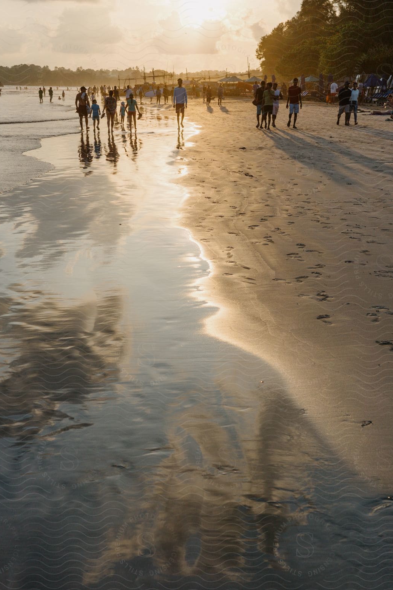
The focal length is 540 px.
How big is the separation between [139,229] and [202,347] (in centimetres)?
402

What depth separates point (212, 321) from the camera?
4.89 meters

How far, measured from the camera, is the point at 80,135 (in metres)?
25.8

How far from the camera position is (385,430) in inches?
128

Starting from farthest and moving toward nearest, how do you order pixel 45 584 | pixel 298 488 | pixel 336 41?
1. pixel 336 41
2. pixel 298 488
3. pixel 45 584

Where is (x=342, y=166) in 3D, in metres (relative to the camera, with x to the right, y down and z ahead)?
(3.34, -2.92, 12.55)

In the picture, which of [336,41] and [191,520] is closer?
[191,520]

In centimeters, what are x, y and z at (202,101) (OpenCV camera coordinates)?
(69, -2226, 6332)

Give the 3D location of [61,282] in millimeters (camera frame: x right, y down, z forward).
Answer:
(-1494, -137, 5976)

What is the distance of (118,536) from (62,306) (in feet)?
10.2

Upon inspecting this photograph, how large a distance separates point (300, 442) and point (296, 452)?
4.1 inches

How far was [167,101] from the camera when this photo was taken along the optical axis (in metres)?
70.9

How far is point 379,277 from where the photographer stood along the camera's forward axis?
581 cm

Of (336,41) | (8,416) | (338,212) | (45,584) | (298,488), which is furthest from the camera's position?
(336,41)

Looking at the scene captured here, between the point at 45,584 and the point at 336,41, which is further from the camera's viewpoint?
the point at 336,41

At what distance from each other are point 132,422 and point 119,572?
3.75ft

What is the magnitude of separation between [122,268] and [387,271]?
2986mm

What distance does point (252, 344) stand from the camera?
4.44m

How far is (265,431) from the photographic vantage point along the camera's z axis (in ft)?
10.7

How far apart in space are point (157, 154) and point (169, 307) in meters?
12.5

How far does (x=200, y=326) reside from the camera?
4.80 metres

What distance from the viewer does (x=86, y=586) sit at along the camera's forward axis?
226cm

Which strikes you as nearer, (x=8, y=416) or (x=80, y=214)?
(x=8, y=416)
